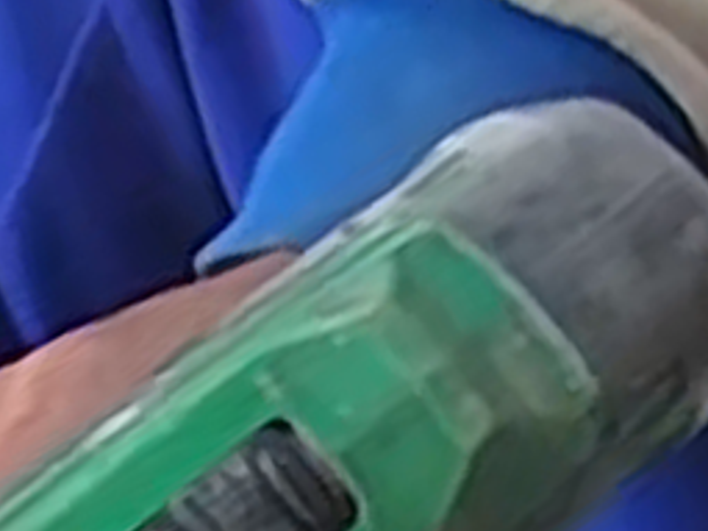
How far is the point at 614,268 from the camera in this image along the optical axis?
0.251 m

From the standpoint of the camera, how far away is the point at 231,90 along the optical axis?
1.491ft

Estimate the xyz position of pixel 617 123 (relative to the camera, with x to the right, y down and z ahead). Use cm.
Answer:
(3.2, -1.7, 26.2)

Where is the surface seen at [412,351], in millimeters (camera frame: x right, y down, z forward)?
(6, 9, 236)

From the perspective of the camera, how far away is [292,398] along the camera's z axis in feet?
0.773

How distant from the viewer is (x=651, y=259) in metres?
0.254

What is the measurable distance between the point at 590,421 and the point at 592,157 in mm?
32

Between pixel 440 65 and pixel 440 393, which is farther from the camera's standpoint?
pixel 440 65

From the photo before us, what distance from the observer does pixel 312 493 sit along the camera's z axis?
0.232 metres

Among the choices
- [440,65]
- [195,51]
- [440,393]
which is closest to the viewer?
[440,393]

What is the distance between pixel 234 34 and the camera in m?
0.453

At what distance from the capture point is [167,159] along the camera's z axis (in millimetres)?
457

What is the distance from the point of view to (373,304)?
23.9cm

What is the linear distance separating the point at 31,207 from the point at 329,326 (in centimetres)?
23.3

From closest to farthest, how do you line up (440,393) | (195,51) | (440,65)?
(440,393), (440,65), (195,51)

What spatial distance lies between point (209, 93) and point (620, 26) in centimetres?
12.7

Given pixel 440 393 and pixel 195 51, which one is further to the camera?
pixel 195 51

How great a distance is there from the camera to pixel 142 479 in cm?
22.9

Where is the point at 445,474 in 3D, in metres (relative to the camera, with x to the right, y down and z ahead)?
(0.010, 0.022, 0.234)

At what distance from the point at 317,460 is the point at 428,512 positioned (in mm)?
13

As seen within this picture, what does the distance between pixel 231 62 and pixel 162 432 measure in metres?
0.230

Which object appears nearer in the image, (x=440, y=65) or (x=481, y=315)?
(x=481, y=315)
